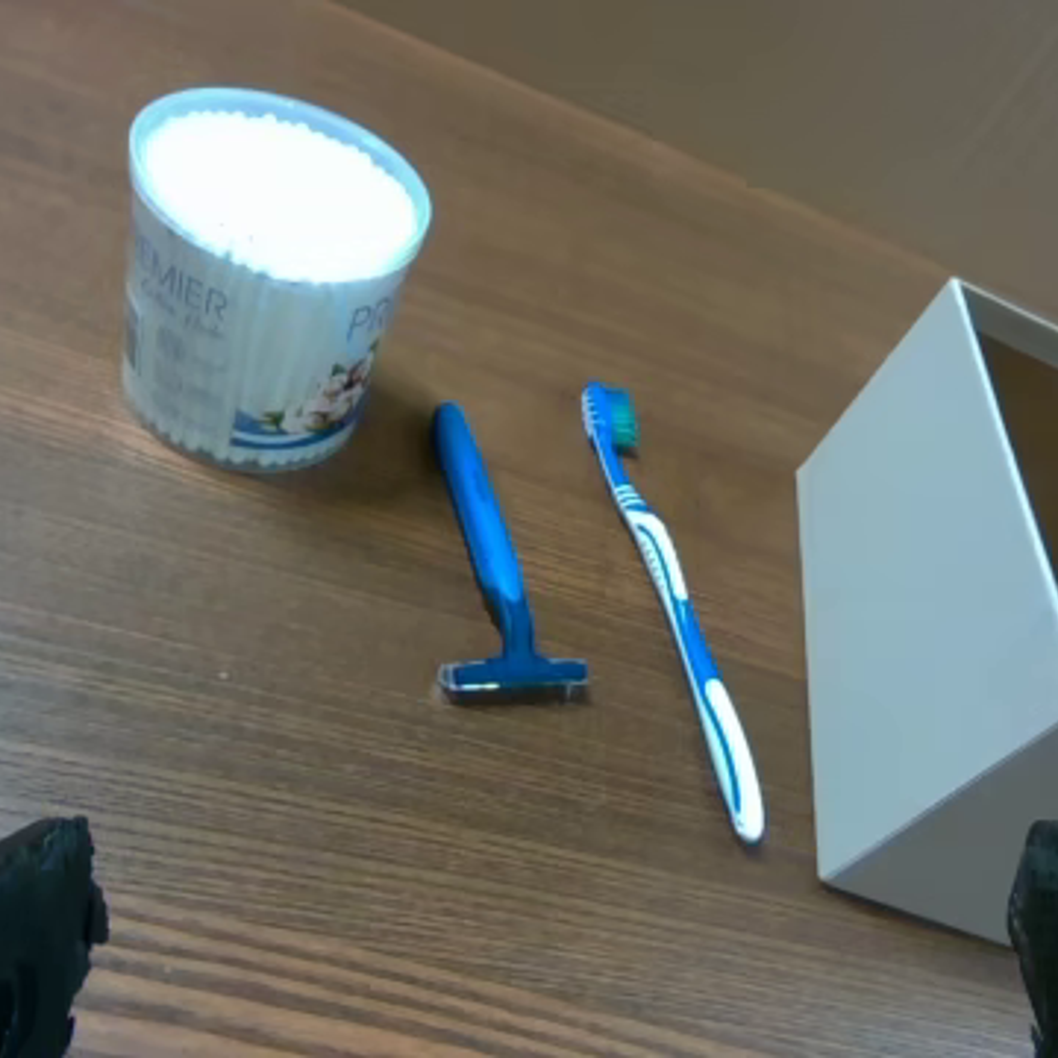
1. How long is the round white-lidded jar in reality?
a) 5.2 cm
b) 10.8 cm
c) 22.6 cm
b) 10.8 cm
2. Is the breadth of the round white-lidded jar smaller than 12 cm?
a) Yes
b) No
a) Yes
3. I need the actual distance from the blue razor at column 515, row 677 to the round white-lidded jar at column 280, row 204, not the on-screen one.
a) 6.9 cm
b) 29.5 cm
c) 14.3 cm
c) 14.3 cm
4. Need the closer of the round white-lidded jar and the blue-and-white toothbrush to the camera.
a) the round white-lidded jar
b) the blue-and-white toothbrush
a) the round white-lidded jar
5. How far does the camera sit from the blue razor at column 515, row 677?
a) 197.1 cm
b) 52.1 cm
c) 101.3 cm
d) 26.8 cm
d) 26.8 cm
